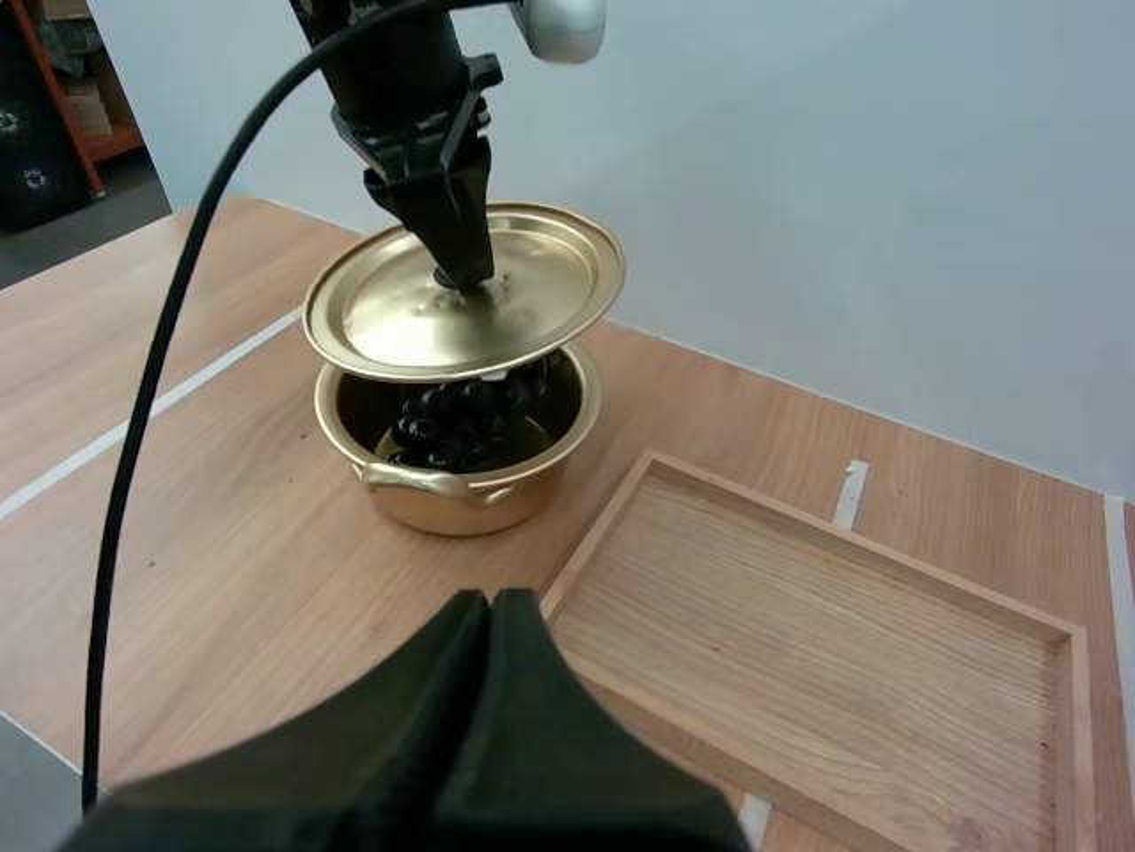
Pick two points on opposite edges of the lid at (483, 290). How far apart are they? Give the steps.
Real size ≈ 17.1 cm
Edge pixels: (305, 333), (621, 257)
Apparent size = √((621 − 305)² + (333 − 257)²) = 325 px
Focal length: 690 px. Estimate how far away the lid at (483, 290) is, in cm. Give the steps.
Depth = focal length × real size ÷ apparent size = 690 × 17.1 ÷ 325 = 36.3 cm
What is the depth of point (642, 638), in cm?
36.2
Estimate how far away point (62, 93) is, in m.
2.071
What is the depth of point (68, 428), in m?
0.456
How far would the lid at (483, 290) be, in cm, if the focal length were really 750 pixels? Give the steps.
Depth = focal length × real size ÷ apparent size = 750 × 17.1 ÷ 325 = 39.5 cm
